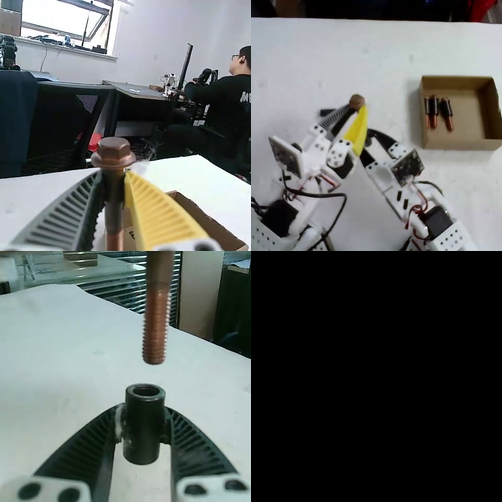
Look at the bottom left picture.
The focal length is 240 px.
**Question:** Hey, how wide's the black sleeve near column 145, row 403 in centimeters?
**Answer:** It measures about 2.2 cm.

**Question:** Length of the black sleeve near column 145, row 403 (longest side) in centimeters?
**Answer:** 4.2 cm.

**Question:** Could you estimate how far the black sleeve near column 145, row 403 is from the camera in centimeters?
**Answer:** Approximately 11.8 cm.

